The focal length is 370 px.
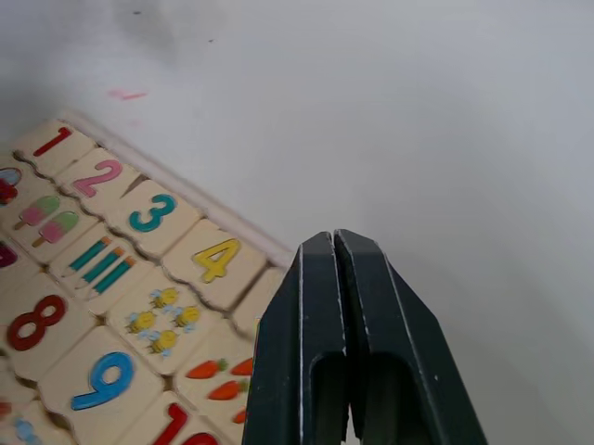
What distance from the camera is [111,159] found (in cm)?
17.2

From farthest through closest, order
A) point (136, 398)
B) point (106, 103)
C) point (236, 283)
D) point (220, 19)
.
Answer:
point (220, 19), point (106, 103), point (236, 283), point (136, 398)

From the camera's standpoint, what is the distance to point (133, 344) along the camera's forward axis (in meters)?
0.12

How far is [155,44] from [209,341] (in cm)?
19.7

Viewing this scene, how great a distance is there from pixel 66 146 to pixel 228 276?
11.1 cm

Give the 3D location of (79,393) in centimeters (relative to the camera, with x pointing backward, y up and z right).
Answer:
(-11.7, -5.6, -7.0)

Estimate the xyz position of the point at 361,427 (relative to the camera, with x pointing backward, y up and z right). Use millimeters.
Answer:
(-65, -37, 12)

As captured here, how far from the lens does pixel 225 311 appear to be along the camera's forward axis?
0.13 m

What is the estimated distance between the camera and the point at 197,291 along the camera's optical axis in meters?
0.14

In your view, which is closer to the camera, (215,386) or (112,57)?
(215,386)

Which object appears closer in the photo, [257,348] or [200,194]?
[257,348]

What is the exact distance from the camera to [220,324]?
12.9cm

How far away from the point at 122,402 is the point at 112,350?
0.02m

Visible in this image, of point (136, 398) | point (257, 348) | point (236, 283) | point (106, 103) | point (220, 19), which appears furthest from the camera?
point (220, 19)

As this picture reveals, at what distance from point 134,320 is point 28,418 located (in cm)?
4.1

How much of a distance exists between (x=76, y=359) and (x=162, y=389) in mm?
33

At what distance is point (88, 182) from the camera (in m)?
0.16

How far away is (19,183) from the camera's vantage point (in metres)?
0.17

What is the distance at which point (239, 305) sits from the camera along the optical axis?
0.13 meters

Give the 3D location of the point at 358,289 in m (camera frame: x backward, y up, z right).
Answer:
(-0.069, -0.013, 0.012)

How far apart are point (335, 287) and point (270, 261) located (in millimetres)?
77

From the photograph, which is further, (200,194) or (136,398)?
(200,194)

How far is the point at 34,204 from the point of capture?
158 millimetres
